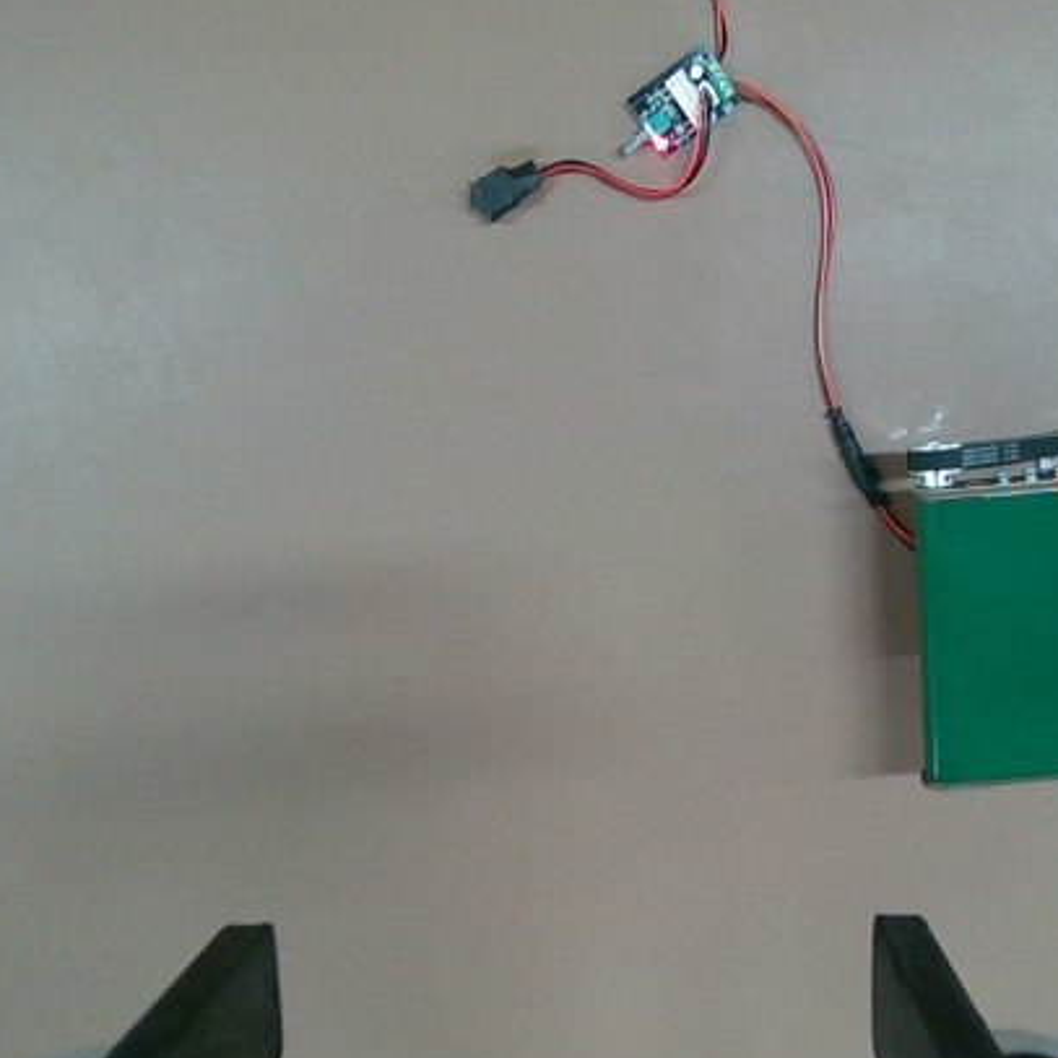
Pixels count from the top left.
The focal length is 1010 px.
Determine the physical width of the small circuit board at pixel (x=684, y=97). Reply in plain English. The small circuit board at pixel (x=684, y=97): about 0.034 metres.
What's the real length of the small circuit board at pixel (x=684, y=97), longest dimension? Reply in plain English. I'd say 0.065 metres.
